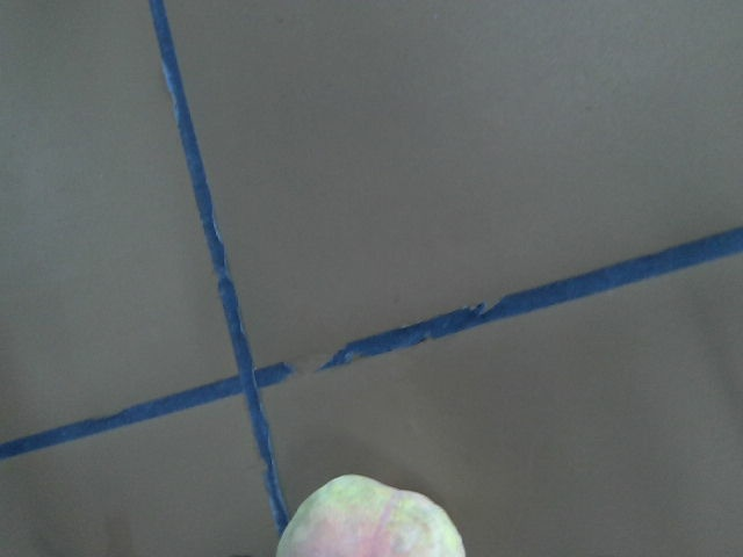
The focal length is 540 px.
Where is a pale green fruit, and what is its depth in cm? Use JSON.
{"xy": [354, 516], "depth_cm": 21.2}
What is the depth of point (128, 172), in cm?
32.5
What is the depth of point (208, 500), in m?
0.291
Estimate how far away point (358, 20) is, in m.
0.281
